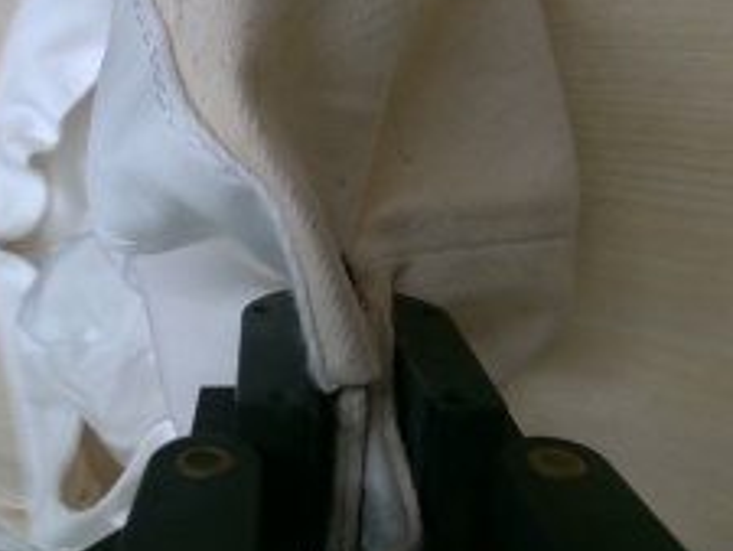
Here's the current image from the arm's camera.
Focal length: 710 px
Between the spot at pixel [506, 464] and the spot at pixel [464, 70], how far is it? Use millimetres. 85 mm.
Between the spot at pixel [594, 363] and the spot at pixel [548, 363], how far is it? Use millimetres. 10 mm.
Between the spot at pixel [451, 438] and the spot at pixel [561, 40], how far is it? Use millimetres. 122 mm.
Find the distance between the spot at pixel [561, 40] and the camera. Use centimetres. 16.8 cm.
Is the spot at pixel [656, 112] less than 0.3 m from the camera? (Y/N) Y.
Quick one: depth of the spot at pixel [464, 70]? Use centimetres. 13.5 cm.
